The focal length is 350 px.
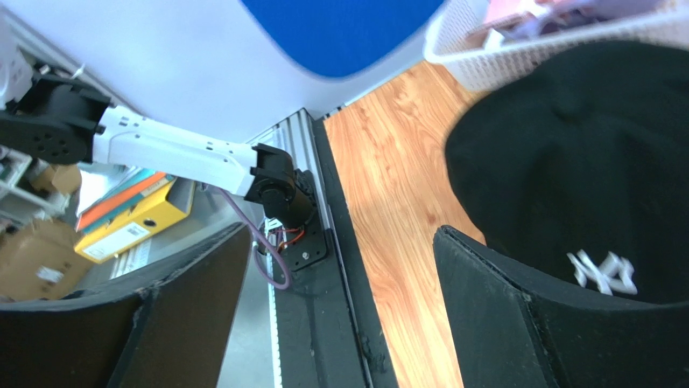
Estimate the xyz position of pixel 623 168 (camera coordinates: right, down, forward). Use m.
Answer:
(0.150, -0.013, 0.181)

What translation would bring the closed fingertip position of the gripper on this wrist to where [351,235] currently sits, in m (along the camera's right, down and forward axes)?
(0.018, 0.050, 0.402)

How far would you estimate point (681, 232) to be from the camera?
189 millimetres

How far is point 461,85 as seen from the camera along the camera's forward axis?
60.5cm

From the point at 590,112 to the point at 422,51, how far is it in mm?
596

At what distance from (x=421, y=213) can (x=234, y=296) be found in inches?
15.95

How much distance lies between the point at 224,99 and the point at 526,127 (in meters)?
0.693

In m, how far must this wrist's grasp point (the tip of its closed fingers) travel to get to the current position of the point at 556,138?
0.138

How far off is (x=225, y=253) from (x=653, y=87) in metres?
0.229

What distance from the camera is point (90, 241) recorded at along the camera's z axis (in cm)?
85.1

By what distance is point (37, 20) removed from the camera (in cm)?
59.9

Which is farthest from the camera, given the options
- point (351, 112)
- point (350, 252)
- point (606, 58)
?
point (351, 112)

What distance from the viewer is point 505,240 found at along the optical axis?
240 millimetres

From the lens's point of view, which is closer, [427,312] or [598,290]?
[598,290]

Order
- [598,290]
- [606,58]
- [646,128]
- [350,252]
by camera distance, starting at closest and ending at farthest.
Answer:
[646,128], [606,58], [598,290], [350,252]

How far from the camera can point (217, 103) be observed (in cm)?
77.1

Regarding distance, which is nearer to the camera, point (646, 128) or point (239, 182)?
point (646, 128)

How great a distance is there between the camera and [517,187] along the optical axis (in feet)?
0.706

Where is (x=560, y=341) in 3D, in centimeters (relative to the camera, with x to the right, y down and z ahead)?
(3.9, 2.7, 6.1)

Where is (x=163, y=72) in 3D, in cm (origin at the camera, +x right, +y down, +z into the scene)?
(-35.8, -24.4, 70.0)

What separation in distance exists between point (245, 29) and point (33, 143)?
16.36 inches

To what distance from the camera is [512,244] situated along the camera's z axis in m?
0.240

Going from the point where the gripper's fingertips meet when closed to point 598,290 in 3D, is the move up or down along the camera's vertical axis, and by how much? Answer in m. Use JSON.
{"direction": "down", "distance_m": 0.046}

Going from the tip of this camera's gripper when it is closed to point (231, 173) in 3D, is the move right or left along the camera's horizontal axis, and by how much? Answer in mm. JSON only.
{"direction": "left", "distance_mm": 149}

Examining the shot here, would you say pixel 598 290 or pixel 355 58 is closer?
pixel 598 290

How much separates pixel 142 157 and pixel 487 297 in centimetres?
45.3

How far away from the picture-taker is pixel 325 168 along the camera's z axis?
667 millimetres
